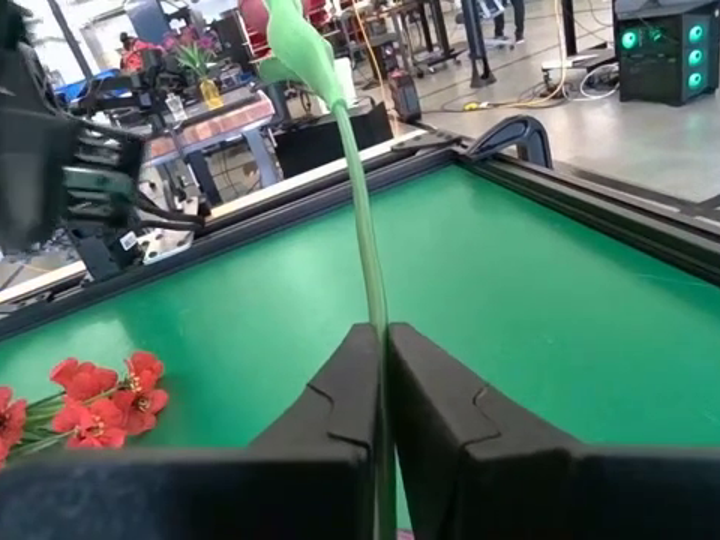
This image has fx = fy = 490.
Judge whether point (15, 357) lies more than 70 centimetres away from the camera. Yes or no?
no
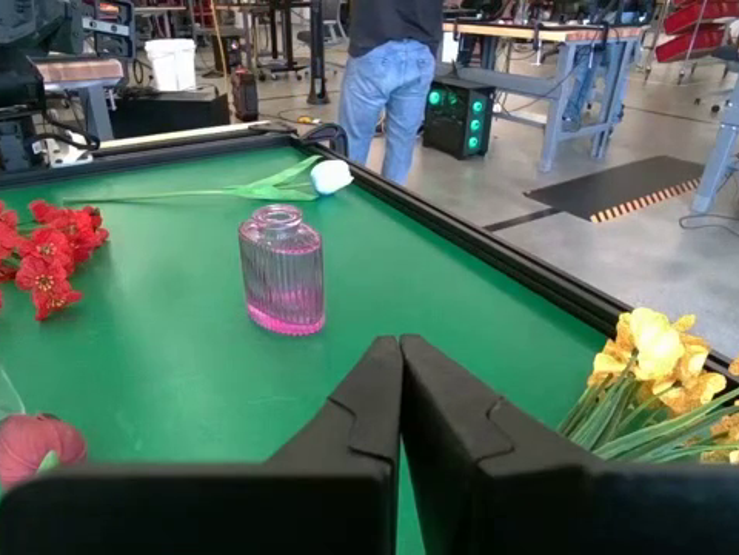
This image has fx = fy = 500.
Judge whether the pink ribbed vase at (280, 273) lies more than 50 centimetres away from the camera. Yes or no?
no
